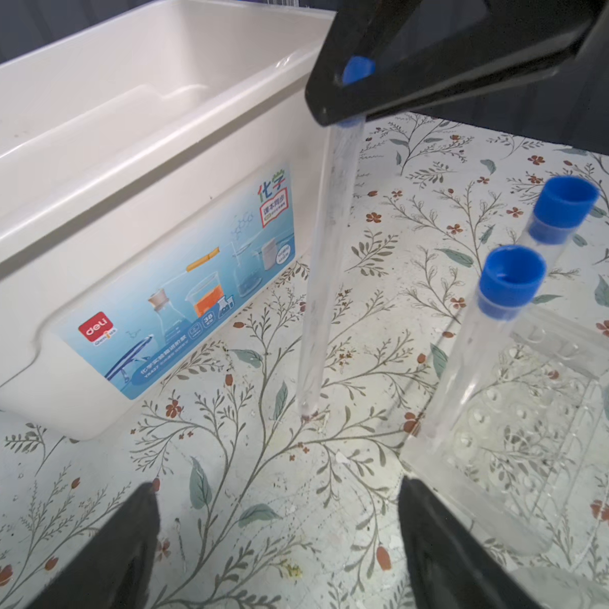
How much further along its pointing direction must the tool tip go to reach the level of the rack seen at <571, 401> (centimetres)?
11.5 cm.
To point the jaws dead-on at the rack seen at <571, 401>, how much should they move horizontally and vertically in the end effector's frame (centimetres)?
20.0 cm to the right, then 7.0 cm down.
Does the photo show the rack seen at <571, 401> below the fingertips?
No.
